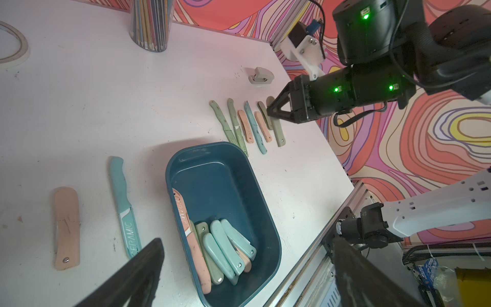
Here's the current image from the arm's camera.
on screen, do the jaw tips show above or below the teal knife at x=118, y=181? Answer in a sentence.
The jaw tips appear below the teal knife at x=118, y=181 in the shot.
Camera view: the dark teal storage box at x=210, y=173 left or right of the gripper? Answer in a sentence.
Aligning the TCP with the dark teal storage box at x=210, y=173 requires a shift to the left.
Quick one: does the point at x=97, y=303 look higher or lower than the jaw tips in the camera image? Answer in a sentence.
The point at x=97, y=303 is lower in the camera image.
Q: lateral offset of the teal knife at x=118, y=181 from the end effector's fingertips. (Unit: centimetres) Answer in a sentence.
To line the gripper up with the teal knife at x=118, y=181, it needs to move 20.5 cm left.
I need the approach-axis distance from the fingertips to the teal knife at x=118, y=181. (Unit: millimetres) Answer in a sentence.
Looking down the gripper's axis, the fingertips are behind the teal knife at x=118, y=181 by 162 mm.
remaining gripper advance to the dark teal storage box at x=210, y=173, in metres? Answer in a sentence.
The forward distance from the fingertips along the tool axis to the dark teal storage box at x=210, y=173 is 0.242 m.
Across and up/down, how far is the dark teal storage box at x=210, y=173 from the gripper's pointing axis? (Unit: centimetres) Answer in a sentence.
To center the dark teal storage box at x=210, y=173 on the tool axis, the gripper moves 7.5 cm left and 11.5 cm down.
